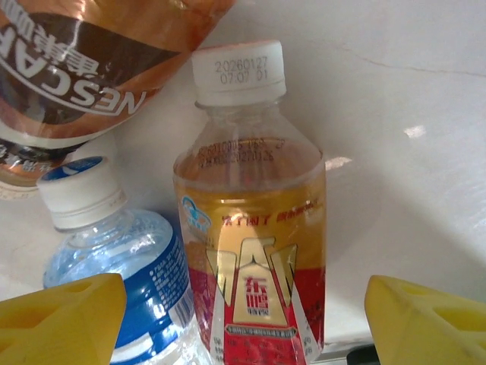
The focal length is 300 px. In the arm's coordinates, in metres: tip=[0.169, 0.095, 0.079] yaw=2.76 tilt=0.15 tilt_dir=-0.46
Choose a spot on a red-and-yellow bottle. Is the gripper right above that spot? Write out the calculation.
Red-and-yellow bottle: pixel (254, 251)
Spot straight below the gripper: (249, 270)
Offset right in the image ≈ 0.001 m
Offset up in the image ≈ 0.009 m
Image right, in the arm's axes = (cos(yaw), sin(yaw)) = (cos(2.76), sin(2.76)) = (-0.928, 0.372)
Image up, in the arm's axes = (-sin(yaw), cos(yaw)) = (-0.372, -0.928)
Move = offset right · image right + offset up · image up = 0.001 · (-0.928, 0.372) + 0.009 · (-0.372, -0.928) = (-0.004, -0.008) m
Goal = tip + move = (0.169, 0.095) + (-0.004, -0.008) = (0.165, 0.087) m
Length of the move = √((-0.004)² + (-0.008)²) = 0.009 m
Lined up (within 0.02 m)? 0.009 < 0.02, so yes
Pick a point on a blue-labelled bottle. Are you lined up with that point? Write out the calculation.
Blue-labelled bottle: pixel (113, 258)
Spot straight below the gripper: (249, 270)
Offset right in the image ≈ -0.059 m
Offset up in the image ≈ -0.012 m (as if seen from straight overhead; perspective puts the point's pixel above the landing spot)
Image right, in the arm's axes = (cos(yaw), sin(yaw)) = (cos(2.76), sin(2.76)) = (-0.928, 0.372)
Image up, in the arm's axes = (-sin(yaw), cos(yaw)) = (-0.372, -0.928)
Move = offset right · image right + offset up · image up = -0.059 · (-0.928, 0.372) + (-0.012) · (-0.372, -0.928) = (0.059, -0.011) m
Goal = tip + move = (0.169, 0.095) + (0.059, -0.011) = (0.228, 0.084) m
Length of the move = √(0.059² + (-0.011)²) = 0.060 m
Lined up (within 0.02 m)? 0.060 ≥ 0.02, so no
